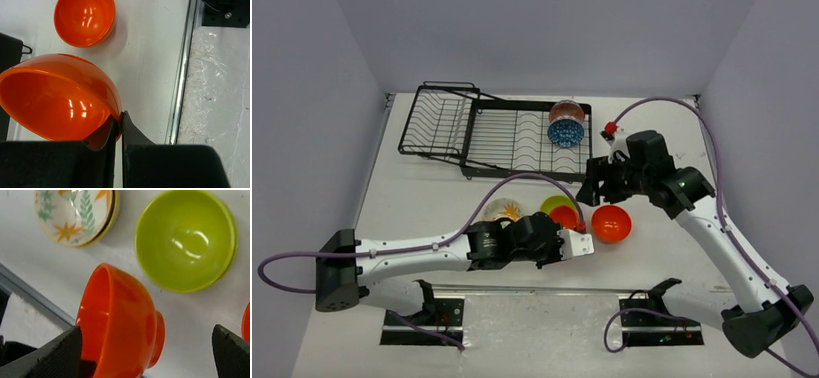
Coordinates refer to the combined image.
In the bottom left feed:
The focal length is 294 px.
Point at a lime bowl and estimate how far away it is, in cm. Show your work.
Location: (185, 238)
Opposite edges: (134, 239), (237, 239)
Size in the image = 237 − 134 = 103 px
Physical size ≈ 11.1 cm
Depth = focal length × physical size ÷ size in the image = 294 × 11.1 ÷ 103 = 31.7 cm
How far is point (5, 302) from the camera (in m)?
0.499
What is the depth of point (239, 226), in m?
0.341
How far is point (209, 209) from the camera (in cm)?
30.7
